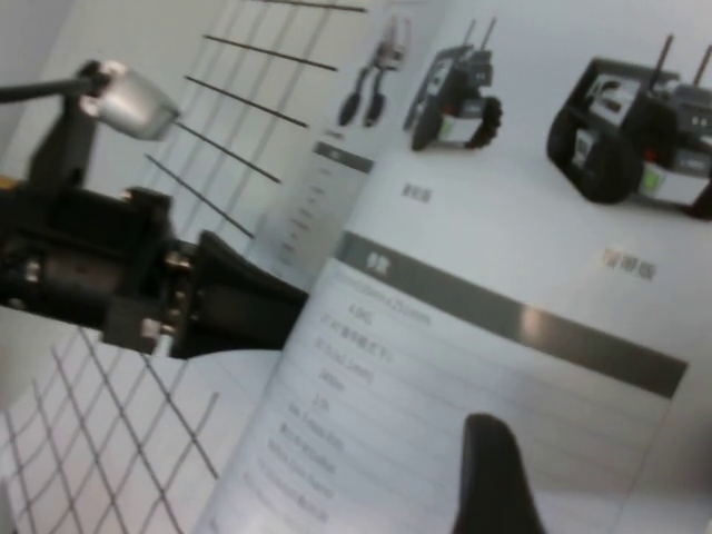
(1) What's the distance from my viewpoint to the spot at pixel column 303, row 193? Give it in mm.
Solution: 438 millimeters
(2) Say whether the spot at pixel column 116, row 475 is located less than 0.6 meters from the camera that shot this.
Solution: yes
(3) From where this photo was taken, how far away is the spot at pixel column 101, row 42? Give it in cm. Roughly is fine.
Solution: 70 centimeters
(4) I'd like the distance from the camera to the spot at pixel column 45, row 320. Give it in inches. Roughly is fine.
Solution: 27 inches
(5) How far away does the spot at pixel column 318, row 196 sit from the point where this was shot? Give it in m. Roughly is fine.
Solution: 0.42 meters
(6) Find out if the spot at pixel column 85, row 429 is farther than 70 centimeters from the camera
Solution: no
